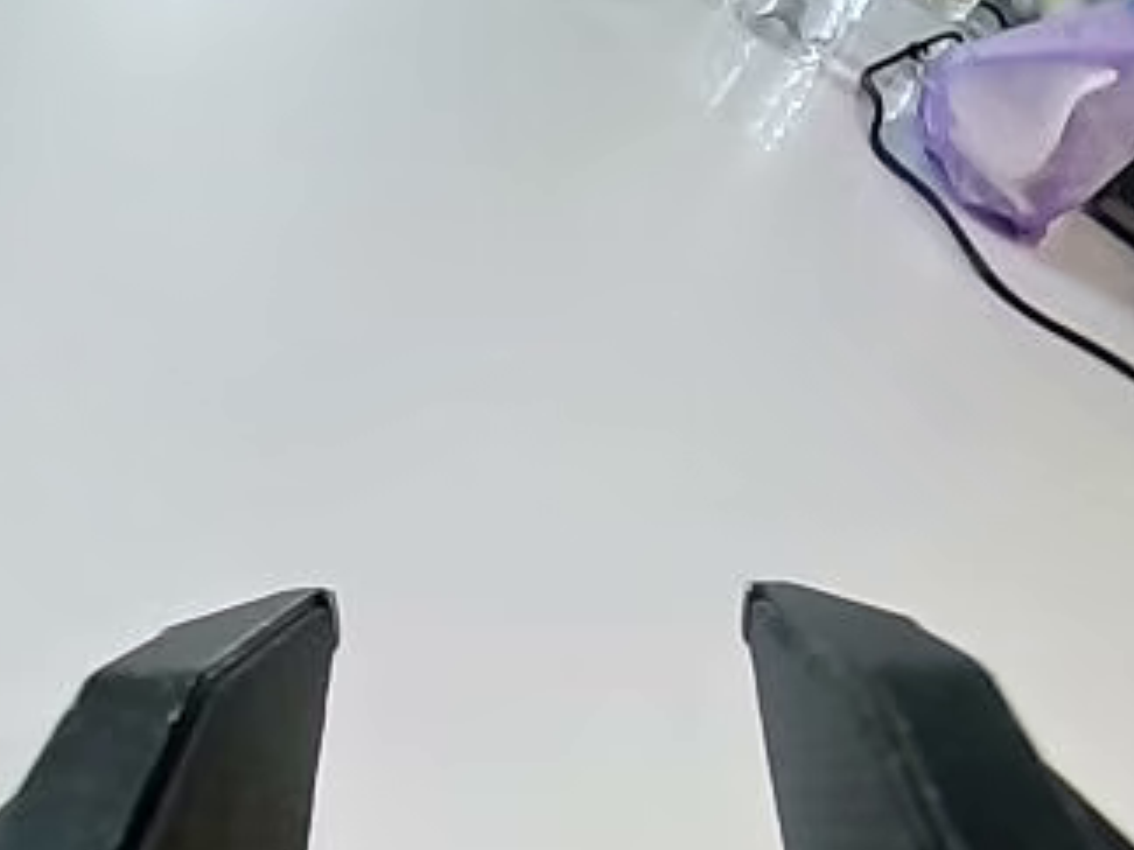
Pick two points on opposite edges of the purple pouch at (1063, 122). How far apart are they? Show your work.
Physical size ~ 7.8 cm
Edges: (1031, 26), (1089, 198)
Apparent size = sqrt((1089 - 1031)**2 + (198 - 26)**2) = 182 px
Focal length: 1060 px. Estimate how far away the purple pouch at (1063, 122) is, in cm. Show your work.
Depth = focal length * physical size / apparent size = 1060 * 7.8 / 182 = 45.4 cm
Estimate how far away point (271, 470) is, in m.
0.212
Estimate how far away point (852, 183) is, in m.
0.447
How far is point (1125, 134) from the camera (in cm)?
45.8
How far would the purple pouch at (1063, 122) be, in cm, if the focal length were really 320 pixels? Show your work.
Depth = focal length * physical size / apparent size = 320 * 7.8 / 182 = 13.7 cm
